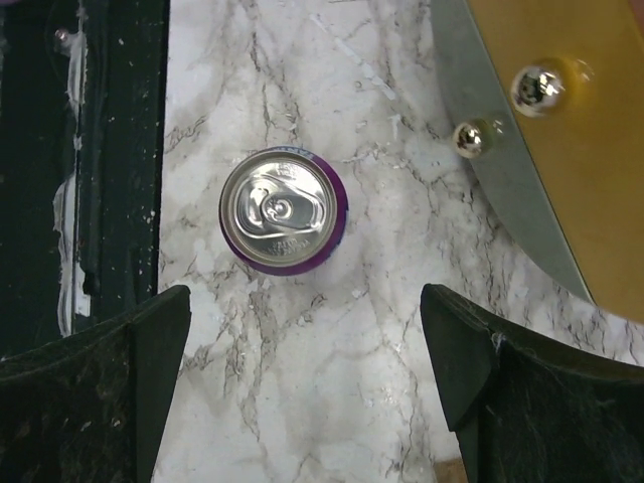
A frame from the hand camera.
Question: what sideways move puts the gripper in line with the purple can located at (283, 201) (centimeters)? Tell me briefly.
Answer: Should be 1.1 centimetres to the left.

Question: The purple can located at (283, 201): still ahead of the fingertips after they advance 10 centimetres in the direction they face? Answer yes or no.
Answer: no

